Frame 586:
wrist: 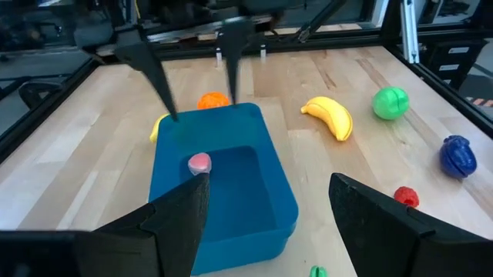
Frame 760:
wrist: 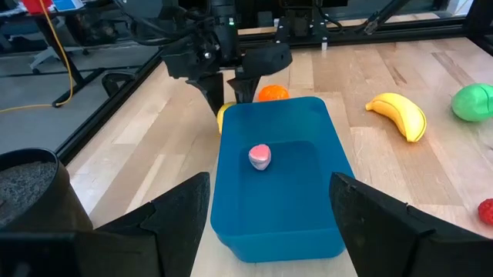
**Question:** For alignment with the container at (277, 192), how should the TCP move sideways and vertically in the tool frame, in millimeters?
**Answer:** 23 mm right, 102 mm down.

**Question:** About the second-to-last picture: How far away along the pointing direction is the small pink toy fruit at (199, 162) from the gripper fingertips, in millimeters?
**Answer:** Around 182 mm.

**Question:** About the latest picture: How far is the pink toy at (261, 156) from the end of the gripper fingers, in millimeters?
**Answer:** Around 200 mm.

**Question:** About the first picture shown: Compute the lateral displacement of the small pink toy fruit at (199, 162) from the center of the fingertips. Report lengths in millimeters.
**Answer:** 71 mm left.

